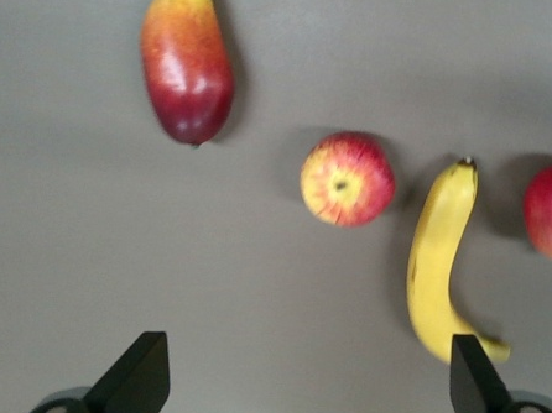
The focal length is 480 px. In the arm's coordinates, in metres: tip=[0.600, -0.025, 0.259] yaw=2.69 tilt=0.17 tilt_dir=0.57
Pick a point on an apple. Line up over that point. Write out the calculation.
Apple: at (348, 182)
Spot straight below the gripper: (348, 201)
Offset right in the picture: about 0.000 m
Offset up in the picture: about 0.014 m
Picture right, in the arm's axes = (cos(yaw), sin(yaw)) = (cos(2.69), sin(2.69)) = (-0.900, 0.436)
Picture up, in the arm's axes = (-sin(yaw), cos(yaw)) = (-0.436, -0.900)
Move = offset right * picture right + offset up * picture up = 0.000 * (-0.900, 0.436) + 0.014 * (-0.436, -0.900) = (-0.006, -0.013) m
Goal = tip + move = (0.600, -0.025) + (-0.006, -0.013) = (0.594, -0.038) m
Length of the move = sqrt((-0.006)^2 + (-0.013)^2) = 0.014 m
Lined up before the move (within 0.02 m)? 0.014 < 0.02, so yes
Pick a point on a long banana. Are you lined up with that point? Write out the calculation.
Long banana: at (449, 203)
Spot straight below the gripper: (348, 201)
Offset right in the picture: about 0.077 m
Offset up in the picture: about -0.010 m
Picture right, in the arm's axes = (cos(yaw), sin(yaw)) = (cos(2.69), sin(2.69)) = (-0.900, 0.436)
Picture up, in the arm's axes = (-sin(yaw), cos(yaw)) = (-0.436, -0.900)
Move = offset right * picture right + offset up * picture up = 0.077 * (-0.900, 0.436) + (-0.010) * (-0.436, -0.900) = (-0.065, 0.043) m
Goal = tip + move = (0.600, -0.025) + (-0.065, 0.043) = (0.535, 0.018) m
Length of the move = sqrt((-0.065)^2 + 0.043^2) = 0.078 m
Lined up (within 0.02 m)? 0.078 >= 0.02, so no
